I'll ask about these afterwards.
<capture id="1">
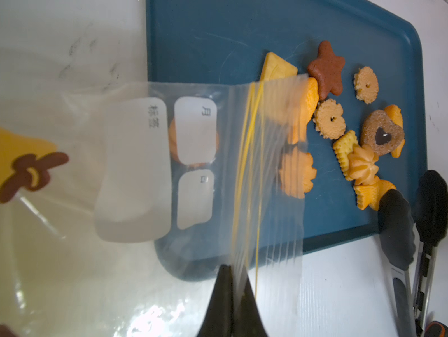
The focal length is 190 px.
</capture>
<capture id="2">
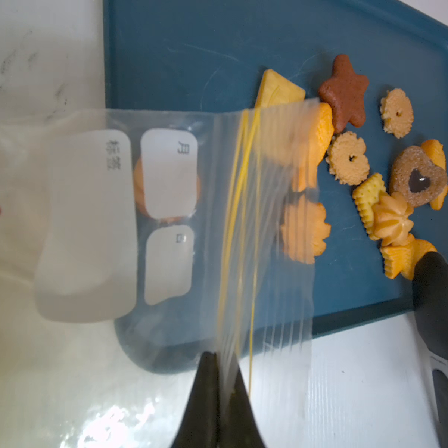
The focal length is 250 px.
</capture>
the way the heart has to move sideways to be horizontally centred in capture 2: left.
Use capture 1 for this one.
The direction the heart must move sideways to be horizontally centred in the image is left.
